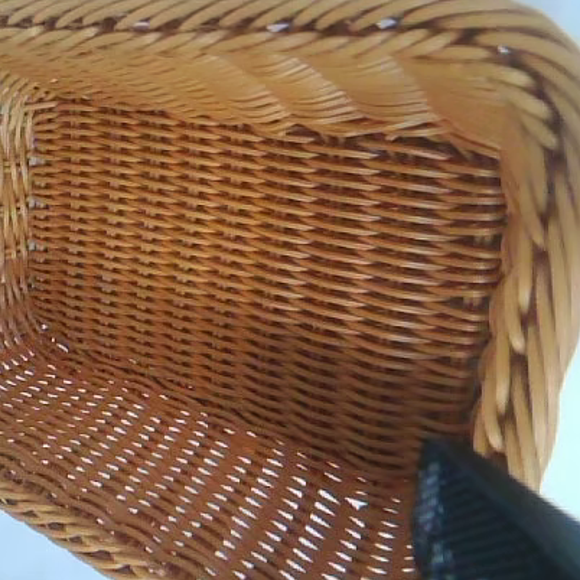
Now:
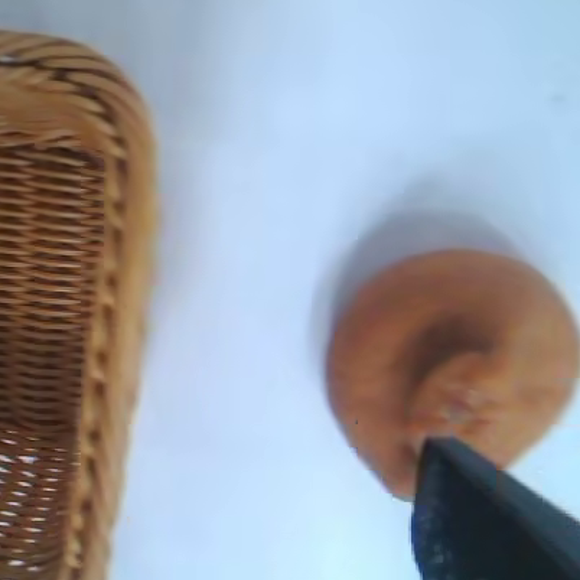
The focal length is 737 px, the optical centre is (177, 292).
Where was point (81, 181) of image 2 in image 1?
[441, 178]
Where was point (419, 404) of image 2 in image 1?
out of view
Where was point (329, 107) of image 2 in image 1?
out of view
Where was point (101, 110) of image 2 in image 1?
[529, 83]
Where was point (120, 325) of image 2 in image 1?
[535, 381]
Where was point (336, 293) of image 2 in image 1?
out of view
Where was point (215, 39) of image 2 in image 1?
out of view
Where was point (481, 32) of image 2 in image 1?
out of view
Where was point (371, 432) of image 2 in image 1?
out of view
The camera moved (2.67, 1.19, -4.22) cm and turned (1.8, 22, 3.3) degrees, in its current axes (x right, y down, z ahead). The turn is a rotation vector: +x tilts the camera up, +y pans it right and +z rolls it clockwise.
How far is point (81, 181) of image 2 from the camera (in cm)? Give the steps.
Match in image 1: (441, 178)
Lens distortion: small
Without the rotation = (441, 178) rotated by (-1.8, -22, -3.3) degrees = (141, 201)
Disparity in x = 141 − 81 = 60 px
Pixels from centre = 141 − 177 = -36 px
Depth = (focal length × move right − pixels from centre × move ahead) ÷ disparity = (737 × 2.67 − (-36) × (-4.22)) ÷ 60 = (1967.79 − 151.92) ÷ 60 = 1815.87 ÷ 60 = 30.3 cm
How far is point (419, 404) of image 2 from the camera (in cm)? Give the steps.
Match in image 1: out of view, so can't triangulate
Estimated depth ≈ 22.3 cm
